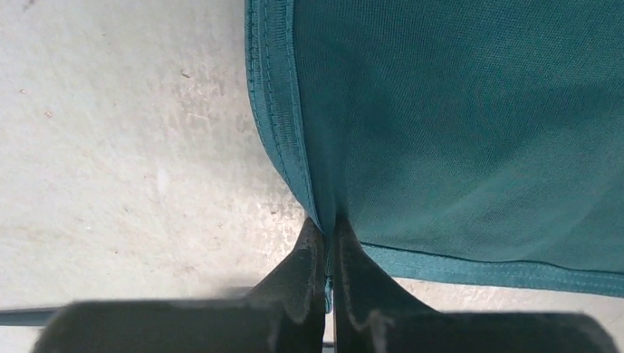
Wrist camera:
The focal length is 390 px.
Checking: how far is the surface at (51, 233) from my camera right now?

160 millimeters

Looking at this photo, what's the depth of the surface at (41, 90)?

117 millimeters

So which is further, the surface at (410, 12) or the surface at (20, 132)?

The surface at (20, 132)

How distant is the surface at (410, 12) from the surface at (51, 233)?

157 millimeters

Of the two, the surface at (428, 76) and the surface at (502, 215), which is closest to the camera?

The surface at (428, 76)

Camera distance of the surface at (540, 37)?

99 millimeters

